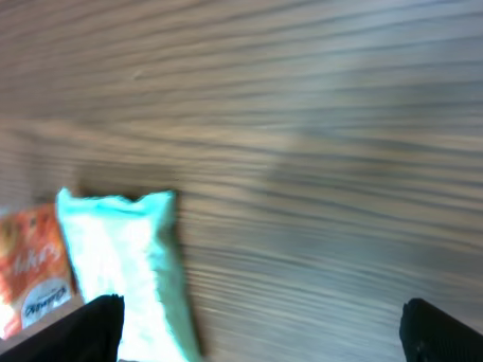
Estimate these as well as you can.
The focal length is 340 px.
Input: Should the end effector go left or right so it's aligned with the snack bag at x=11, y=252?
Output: left
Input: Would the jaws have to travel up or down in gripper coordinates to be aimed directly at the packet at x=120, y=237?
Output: down
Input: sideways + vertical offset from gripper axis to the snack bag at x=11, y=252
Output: 153 mm left, 49 mm down
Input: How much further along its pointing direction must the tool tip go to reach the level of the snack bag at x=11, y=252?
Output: 98 mm
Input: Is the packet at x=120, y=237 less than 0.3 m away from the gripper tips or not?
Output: yes
